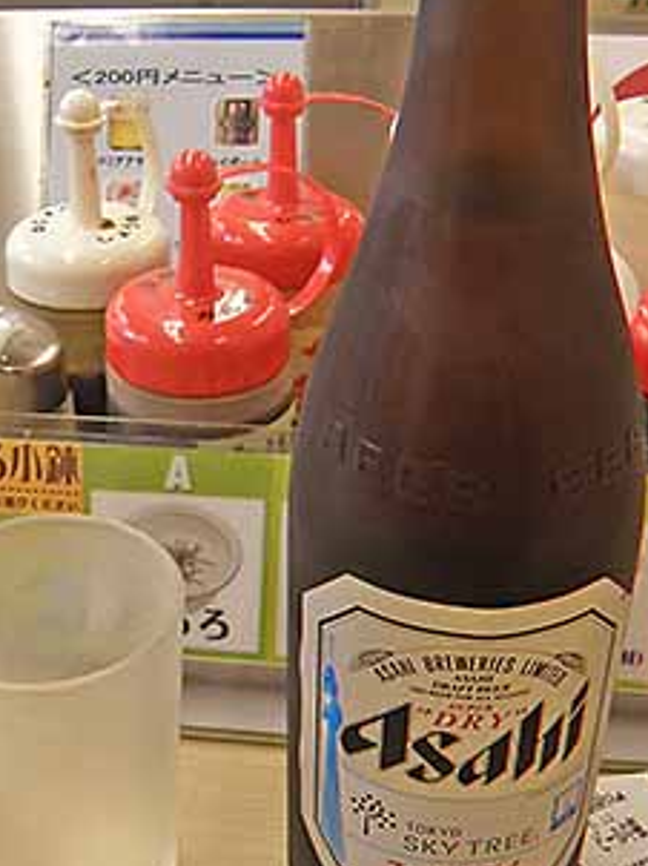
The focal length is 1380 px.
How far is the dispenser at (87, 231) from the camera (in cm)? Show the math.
Endpoints: (75, 89), (97, 413)
Real size ≈ 11.0 cm
Apparent size = √((97 − 75)² + (413 − 89)²) = 325 px
Distance = focal length × real size / apparent size = 1380 × 11.0 / 325 = 46.7 cm
